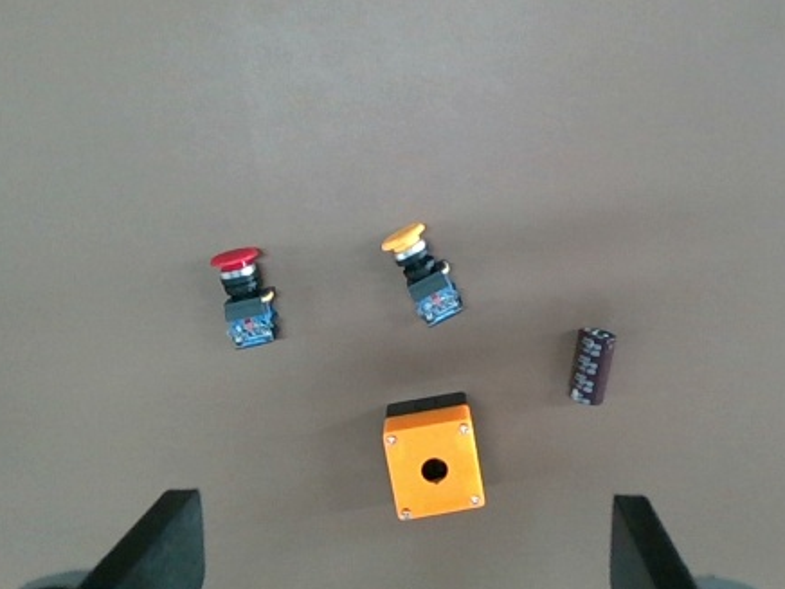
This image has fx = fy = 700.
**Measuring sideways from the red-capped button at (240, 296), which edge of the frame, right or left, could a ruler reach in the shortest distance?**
left

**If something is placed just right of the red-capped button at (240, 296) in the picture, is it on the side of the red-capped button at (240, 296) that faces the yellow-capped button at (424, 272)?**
yes

